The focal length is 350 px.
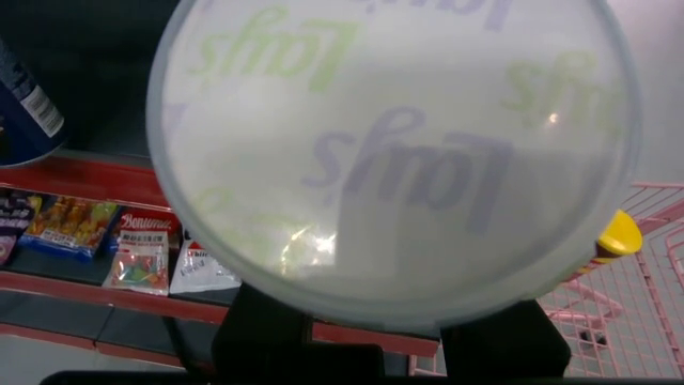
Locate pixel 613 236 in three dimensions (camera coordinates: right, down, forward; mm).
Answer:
(316, 49, 406)

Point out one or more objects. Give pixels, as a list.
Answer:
- clear-lidded can [395,160]

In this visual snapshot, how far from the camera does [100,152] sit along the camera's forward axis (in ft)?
1.023

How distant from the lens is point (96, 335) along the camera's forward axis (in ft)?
3.296

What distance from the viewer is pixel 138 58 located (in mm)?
386

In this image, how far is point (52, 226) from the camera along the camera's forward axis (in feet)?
2.328

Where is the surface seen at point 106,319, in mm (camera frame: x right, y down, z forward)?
(-684, 365, 1029)

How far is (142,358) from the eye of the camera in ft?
3.317

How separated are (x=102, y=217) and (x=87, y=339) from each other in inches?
20.23

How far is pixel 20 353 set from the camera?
3.371 ft

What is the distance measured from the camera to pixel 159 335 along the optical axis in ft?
3.308

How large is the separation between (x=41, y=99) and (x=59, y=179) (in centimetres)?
7.4

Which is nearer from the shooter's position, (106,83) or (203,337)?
(106,83)

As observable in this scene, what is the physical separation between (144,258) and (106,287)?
0.088m

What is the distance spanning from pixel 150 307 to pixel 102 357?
1.764 ft

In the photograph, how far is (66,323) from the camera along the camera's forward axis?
1.020 metres

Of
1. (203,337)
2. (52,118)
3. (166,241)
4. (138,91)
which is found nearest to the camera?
(52,118)

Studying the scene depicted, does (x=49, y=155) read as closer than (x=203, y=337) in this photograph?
Yes
